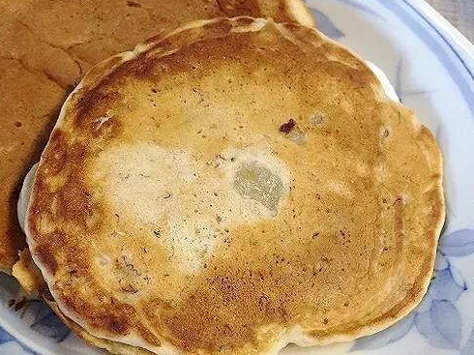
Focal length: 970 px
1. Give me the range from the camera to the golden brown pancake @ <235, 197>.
29 centimeters
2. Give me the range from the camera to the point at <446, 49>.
33 centimeters
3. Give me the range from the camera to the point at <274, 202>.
29 centimeters
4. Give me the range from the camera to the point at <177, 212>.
29 centimeters
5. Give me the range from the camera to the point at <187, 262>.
28 centimeters
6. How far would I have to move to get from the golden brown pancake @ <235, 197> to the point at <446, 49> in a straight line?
10 centimeters
